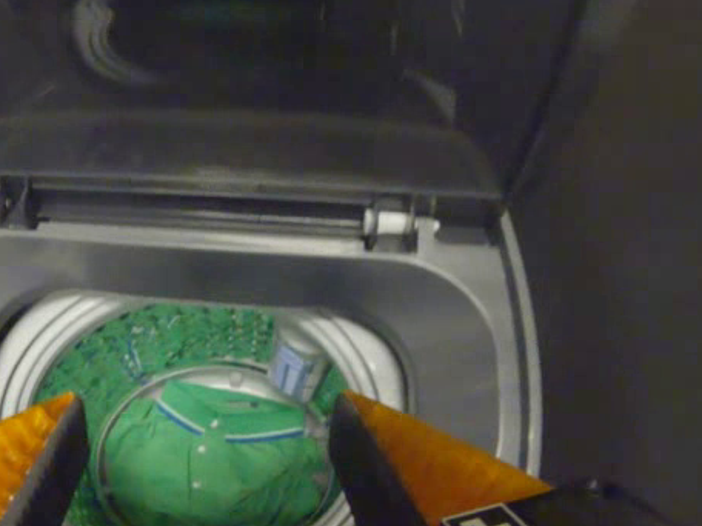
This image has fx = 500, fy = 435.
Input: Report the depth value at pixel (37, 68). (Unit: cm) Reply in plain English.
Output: The z-distance from the camera to pixel (37, 68) is 18 cm.
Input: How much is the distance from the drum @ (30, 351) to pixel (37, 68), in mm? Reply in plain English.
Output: The real-world distance between the drum @ (30, 351) and pixel (37, 68) is approximately 187 mm.
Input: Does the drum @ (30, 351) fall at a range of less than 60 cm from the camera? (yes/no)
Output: Yes
